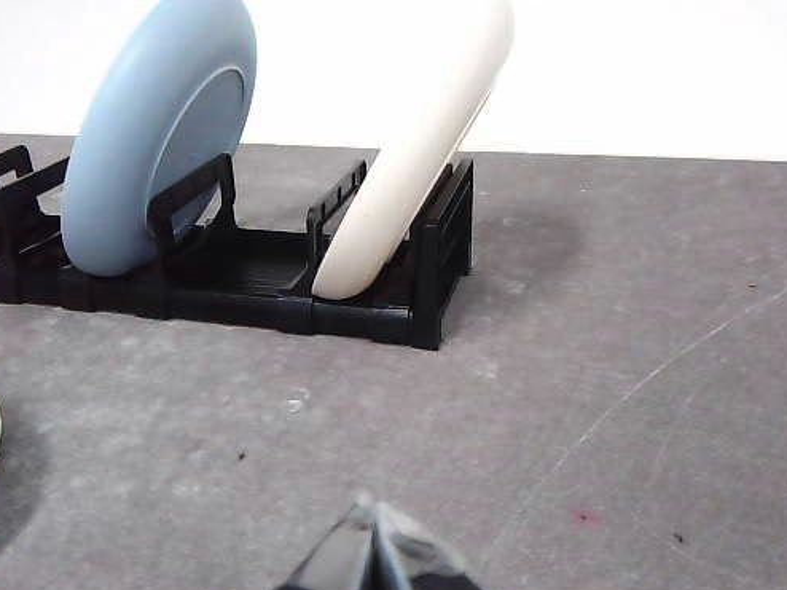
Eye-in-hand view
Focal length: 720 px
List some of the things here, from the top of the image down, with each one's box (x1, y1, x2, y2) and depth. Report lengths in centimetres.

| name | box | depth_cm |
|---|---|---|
| blue plate | [62, 0, 256, 276] | 38.5 |
| cream plate | [312, 0, 515, 300] | 33.3 |

